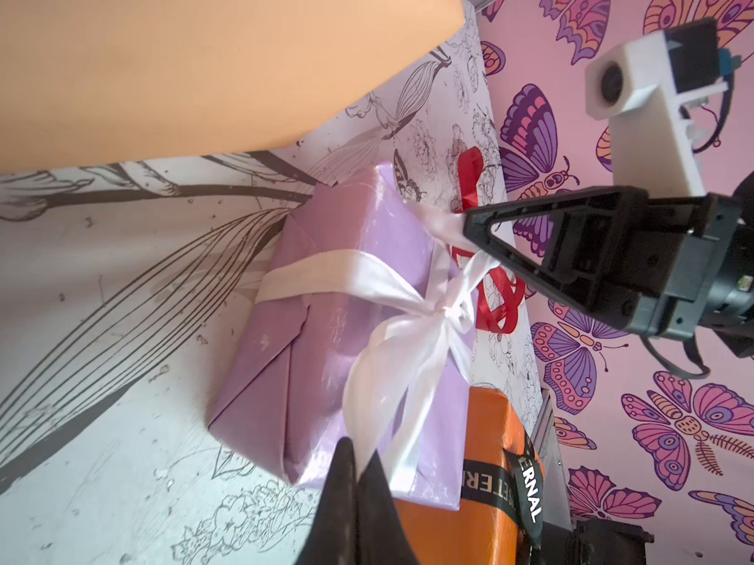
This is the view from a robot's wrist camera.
<question>Is the lilac box @ (276, 410) less than 3 cm away from the gripper tips or not? (yes/no)</question>
<answer>no</answer>
<question>Must the jaws be moved left so they line up with the large peach-tan paper-wrapped box @ (57, 83)? (yes/no)</question>
<answer>yes</answer>
<question>Sideways and up-down adjustment to point the claw at the pale ribbon @ (374, 283)? Tell me briefly.</question>
<answer>Roughly 0.7 cm to the right and 2.1 cm up.</answer>
<question>What's the spacing between the jaw tips and the red ribbon @ (471, 165)? Tell me briefly.</question>
<answer>40.9 cm in a straight line.</answer>
<question>Find the distance between the pale ribbon @ (374, 283) and the camera. Tell me briefly.</question>
<answer>Roughly 14.3 cm from the viewpoint.</answer>
<question>In gripper-forward terms, how far away is the large peach-tan paper-wrapped box @ (57, 83) from the tips? Tell me briefly.</question>
<answer>About 2.8 cm.</answer>
